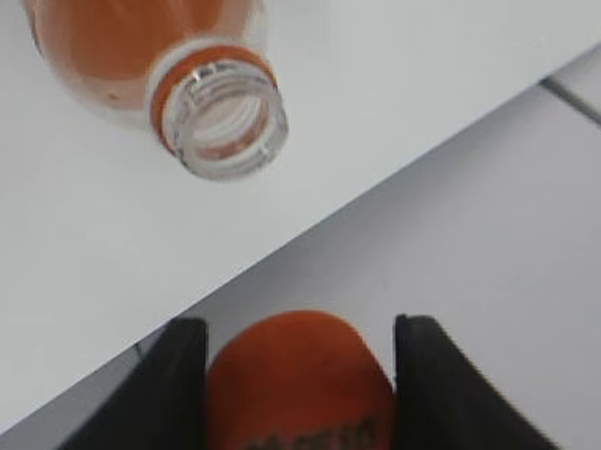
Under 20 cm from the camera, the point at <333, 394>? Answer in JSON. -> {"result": true}
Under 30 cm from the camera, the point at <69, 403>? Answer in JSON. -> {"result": false}
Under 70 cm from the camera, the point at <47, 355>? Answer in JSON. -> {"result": true}
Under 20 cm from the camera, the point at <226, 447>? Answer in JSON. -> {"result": true}
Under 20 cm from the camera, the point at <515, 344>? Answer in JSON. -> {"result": false}
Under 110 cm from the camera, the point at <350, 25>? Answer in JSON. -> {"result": true}
